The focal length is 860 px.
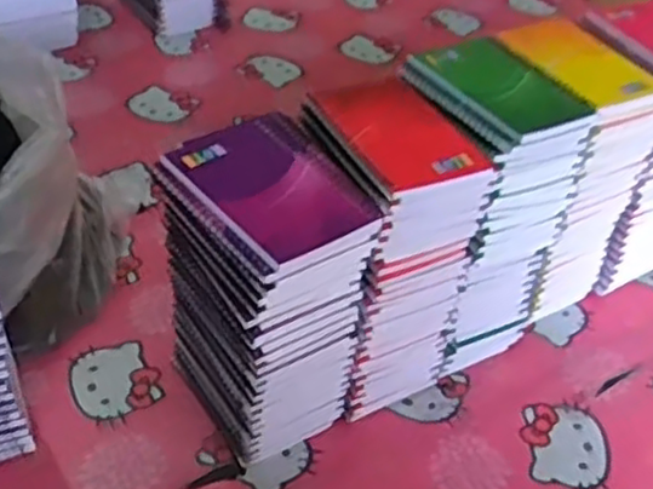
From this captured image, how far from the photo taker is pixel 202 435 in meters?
0.704

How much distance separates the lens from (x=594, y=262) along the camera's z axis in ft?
2.740

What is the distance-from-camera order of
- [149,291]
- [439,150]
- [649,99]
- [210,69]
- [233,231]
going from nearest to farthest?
[233,231] → [439,150] → [649,99] → [149,291] → [210,69]

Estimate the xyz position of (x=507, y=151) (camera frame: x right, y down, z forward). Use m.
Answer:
(0.129, -0.066, 0.616)

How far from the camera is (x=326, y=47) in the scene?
48.22 inches

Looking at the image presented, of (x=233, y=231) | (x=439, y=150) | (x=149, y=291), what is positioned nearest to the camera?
(x=233, y=231)

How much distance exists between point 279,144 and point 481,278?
8.70 inches

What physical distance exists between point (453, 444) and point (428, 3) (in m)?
0.895

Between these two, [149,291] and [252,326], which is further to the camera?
[149,291]

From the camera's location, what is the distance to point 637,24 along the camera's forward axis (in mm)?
793

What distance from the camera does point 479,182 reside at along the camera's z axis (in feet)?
1.973

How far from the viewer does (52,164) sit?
2.400ft

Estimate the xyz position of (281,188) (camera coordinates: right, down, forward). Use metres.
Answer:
(-0.028, -0.036, 0.540)

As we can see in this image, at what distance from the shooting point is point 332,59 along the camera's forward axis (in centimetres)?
119.1

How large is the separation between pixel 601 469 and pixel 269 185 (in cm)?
38.2

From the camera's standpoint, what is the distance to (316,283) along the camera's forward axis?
1.888 ft

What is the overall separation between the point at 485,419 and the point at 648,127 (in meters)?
0.281

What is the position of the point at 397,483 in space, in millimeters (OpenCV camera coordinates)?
(57, 190, 681)

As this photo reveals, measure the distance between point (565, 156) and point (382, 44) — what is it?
25.08 inches

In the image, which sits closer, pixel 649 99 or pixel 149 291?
pixel 649 99

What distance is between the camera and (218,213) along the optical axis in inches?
20.62

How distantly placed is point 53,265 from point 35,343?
2.92 inches

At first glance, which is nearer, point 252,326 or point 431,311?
point 252,326
